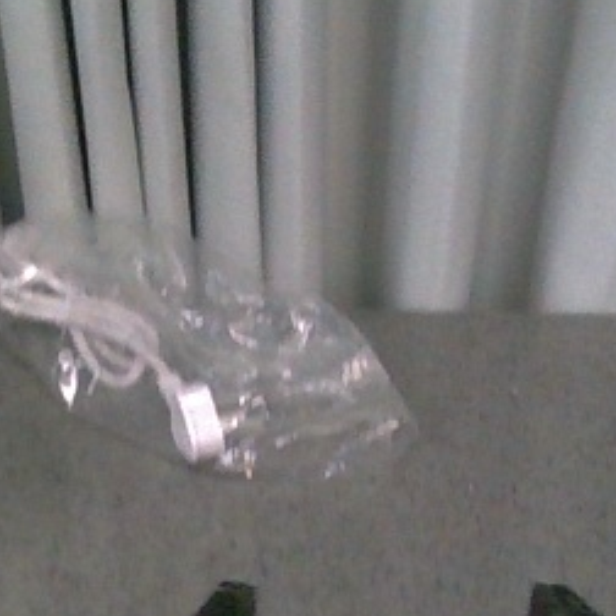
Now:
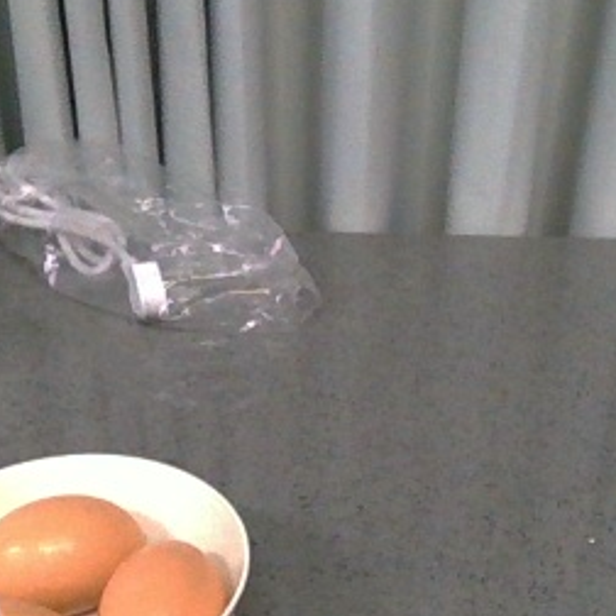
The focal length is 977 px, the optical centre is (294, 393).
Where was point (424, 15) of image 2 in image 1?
[521, 49]
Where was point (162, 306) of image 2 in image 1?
[221, 455]
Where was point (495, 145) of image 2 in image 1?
[604, 207]
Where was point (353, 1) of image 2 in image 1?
[437, 34]
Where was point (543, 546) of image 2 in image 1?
out of view
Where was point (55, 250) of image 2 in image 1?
[71, 355]
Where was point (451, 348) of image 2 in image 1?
[590, 499]
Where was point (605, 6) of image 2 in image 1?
out of view
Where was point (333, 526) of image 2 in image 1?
out of view
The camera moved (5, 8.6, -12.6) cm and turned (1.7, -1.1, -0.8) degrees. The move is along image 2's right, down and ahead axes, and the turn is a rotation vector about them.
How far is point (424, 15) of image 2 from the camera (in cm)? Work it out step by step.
In image 1: (521, 49)
Lens distortion: small
With the camera's turn undone = (521, 49) rotated by (-1.7, 1.1, 0.8) degrees = (543, 83)
Shift in x = 543 − 424 = 119 px
Pixels from centre = 543 − 294 = 249 px
Depth = (focal length × move right − pixels from centre × move ahead) ÷ shift = (977 × 5 − 249 × (-12.6)) ÷ 119 = (4885 − (-3137.4)) ÷ 119 = 8022.4 ÷ 119 = 67.4 cm
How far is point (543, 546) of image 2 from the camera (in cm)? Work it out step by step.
In image 1: out of view, so can't triangulate
Depth by eye ≈ 39.4 cm
